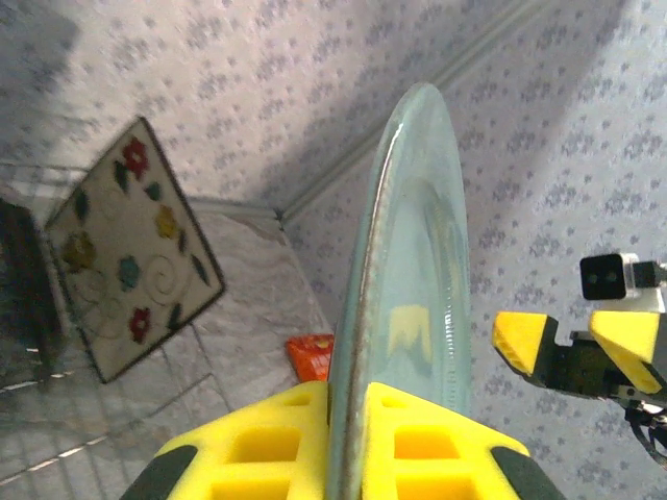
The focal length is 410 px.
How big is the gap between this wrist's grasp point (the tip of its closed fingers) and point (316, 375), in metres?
0.62

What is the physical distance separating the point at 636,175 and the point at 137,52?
712mm

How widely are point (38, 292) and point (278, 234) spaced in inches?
23.43

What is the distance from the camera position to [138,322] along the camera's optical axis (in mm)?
428

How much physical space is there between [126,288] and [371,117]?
0.56m

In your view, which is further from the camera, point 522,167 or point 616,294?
point 522,167

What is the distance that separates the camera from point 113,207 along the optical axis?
0.45m

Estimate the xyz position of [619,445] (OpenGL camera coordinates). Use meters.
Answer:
(0.438, -0.304, -0.630)

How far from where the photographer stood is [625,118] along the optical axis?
0.62 m

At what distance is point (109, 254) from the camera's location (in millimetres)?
452

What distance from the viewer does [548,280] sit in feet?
2.24

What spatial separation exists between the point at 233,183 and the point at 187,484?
78.3 cm

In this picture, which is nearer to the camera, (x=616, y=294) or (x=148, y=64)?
(x=616, y=294)

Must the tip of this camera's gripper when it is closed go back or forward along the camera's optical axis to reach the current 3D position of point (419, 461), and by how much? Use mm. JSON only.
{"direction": "back", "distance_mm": 34}

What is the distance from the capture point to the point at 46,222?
505 mm

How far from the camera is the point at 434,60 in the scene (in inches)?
29.08

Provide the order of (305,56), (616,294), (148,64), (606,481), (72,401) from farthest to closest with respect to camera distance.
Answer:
(606,481) → (305,56) → (148,64) → (72,401) → (616,294)

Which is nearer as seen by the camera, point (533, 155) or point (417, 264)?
point (417, 264)

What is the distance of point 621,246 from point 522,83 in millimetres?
316

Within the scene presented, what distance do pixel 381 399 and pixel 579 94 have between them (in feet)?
2.45

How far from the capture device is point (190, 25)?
46.6 centimetres

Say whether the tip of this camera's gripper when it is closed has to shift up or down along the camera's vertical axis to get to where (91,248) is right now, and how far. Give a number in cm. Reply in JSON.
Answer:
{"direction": "up", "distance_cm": 3.8}

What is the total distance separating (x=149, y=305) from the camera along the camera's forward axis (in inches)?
16.62

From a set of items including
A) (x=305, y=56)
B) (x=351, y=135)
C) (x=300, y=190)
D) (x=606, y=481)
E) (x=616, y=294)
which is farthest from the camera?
(x=300, y=190)

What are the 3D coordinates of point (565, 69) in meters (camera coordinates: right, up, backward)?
(0.374, 0.299, -0.667)

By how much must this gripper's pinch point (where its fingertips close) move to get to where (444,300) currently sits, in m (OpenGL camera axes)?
(0.056, 0.008, -0.127)

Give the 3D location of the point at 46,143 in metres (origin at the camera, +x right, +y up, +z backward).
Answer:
(-0.374, 0.137, -0.517)
